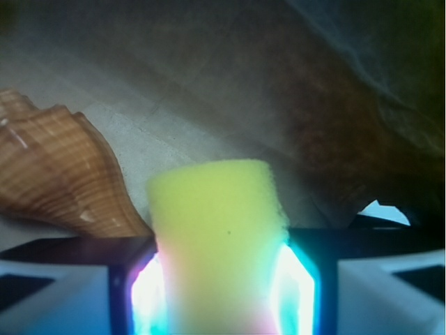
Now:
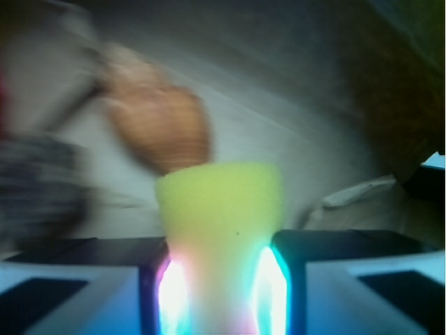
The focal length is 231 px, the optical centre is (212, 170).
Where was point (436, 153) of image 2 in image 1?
[375, 202]
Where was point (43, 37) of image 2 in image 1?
out of view
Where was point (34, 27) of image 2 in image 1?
out of view
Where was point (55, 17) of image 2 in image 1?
out of view
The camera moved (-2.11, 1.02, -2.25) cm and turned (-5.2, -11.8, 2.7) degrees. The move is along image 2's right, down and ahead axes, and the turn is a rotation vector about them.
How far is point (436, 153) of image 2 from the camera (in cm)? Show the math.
Same point in image 1: (375, 202)
Lens distortion: too large to triangulate
Depth by eye ≈ 10.0 cm
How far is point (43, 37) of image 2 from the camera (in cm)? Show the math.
Same point in image 1: out of view, so can't triangulate
Depth by eye ≈ 10.3 cm
